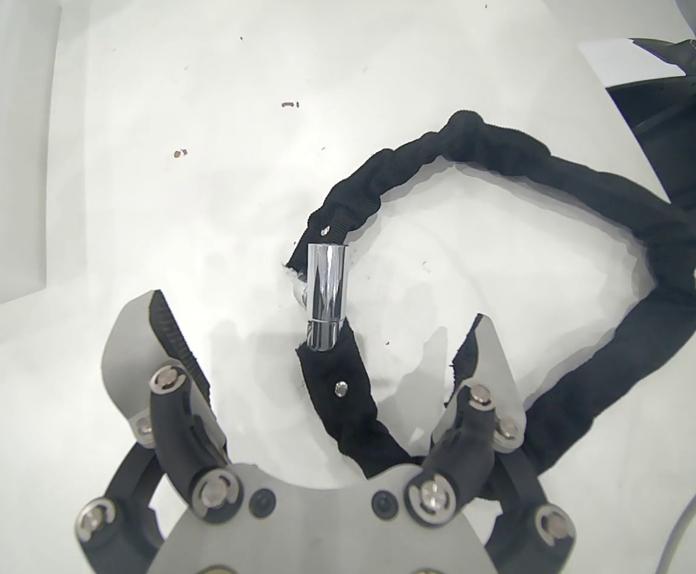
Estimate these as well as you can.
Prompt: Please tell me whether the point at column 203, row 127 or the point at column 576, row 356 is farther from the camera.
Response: The point at column 203, row 127.

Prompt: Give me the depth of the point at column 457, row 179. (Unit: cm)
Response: 17.9 centimeters.

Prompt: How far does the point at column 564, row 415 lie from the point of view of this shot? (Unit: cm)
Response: 13.1 centimeters.

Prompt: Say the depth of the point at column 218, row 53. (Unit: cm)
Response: 20.9 centimeters.

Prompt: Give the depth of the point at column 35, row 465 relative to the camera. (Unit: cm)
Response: 13.9 centimeters.

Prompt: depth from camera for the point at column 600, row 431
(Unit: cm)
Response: 14.4 centimeters.

